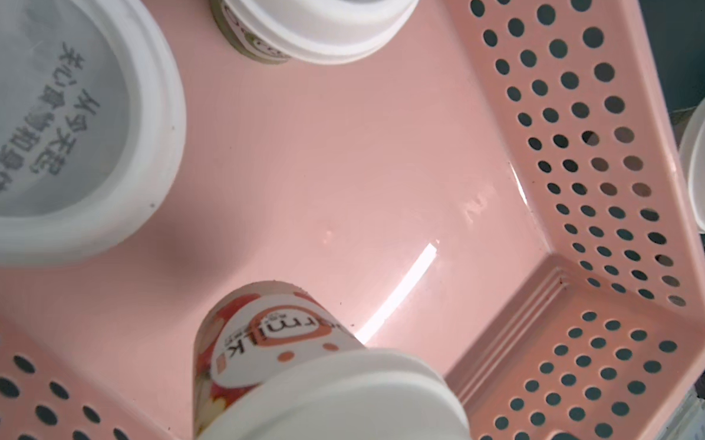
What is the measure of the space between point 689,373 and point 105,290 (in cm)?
28.6

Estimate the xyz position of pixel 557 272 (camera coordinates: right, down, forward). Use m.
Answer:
(0.138, 0.034, 0.271)

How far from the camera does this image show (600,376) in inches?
8.96

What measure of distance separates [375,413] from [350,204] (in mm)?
141

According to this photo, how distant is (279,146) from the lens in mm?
182

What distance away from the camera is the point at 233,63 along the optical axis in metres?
0.170

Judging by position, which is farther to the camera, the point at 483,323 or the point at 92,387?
the point at 483,323

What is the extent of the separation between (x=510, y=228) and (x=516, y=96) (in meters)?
0.073

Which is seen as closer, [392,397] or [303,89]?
[392,397]

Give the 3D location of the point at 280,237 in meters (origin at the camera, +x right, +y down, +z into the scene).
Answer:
(-0.034, 0.008, 0.186)

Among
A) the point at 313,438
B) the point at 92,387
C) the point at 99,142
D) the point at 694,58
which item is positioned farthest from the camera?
the point at 694,58

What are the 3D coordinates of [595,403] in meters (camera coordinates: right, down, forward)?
(0.135, 0.097, 0.218)

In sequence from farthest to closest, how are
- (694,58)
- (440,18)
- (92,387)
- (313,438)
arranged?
(694,58)
(440,18)
(92,387)
(313,438)

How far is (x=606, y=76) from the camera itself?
0.175 meters

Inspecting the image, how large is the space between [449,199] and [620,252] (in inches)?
3.88

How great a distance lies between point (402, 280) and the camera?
0.219 metres

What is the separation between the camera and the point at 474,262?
24.0 cm

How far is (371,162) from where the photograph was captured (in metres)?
0.202

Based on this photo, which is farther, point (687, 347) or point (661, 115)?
point (687, 347)

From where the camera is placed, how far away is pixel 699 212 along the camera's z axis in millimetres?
214

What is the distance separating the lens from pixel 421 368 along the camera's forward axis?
0.075 meters

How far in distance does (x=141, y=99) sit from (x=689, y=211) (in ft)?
0.735

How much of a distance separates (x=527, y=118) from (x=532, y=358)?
142mm
